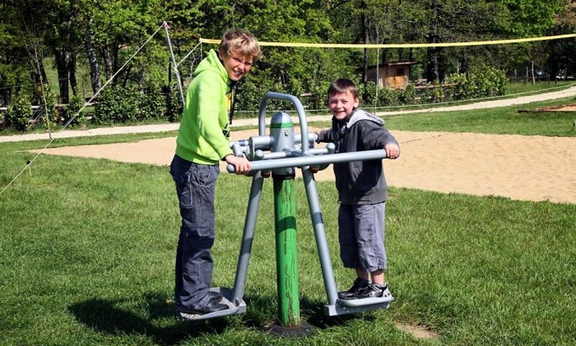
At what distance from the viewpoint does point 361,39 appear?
158 ft

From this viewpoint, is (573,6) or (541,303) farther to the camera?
(573,6)

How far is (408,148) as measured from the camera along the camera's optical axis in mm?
13742

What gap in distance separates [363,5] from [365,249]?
3637 centimetres

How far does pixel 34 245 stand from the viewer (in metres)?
6.19

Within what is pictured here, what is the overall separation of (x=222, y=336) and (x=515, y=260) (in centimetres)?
260

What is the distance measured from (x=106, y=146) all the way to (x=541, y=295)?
44.0ft

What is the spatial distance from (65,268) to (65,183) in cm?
467

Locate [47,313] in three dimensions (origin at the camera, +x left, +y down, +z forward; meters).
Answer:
(1.50, 0.88, 4.29)

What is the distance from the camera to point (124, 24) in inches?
1134

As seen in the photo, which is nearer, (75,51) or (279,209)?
(279,209)

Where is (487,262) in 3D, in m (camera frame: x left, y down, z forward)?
(-1.52, 0.68, 5.23)

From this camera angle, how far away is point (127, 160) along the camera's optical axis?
13039 mm

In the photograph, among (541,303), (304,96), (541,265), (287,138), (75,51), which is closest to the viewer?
(287,138)

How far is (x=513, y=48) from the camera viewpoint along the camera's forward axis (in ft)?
136

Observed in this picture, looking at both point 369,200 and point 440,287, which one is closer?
point 369,200

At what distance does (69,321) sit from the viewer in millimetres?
4172

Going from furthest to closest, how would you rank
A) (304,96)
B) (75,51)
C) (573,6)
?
(573,6) > (75,51) > (304,96)

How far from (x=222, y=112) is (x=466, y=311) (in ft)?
6.12

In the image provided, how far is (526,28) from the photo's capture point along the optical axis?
4269cm

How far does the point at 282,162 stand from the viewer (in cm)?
311

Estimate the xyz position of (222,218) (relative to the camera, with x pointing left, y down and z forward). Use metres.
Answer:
(0.69, 0.48, 7.15)

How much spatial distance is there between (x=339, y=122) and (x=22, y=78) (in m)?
30.5
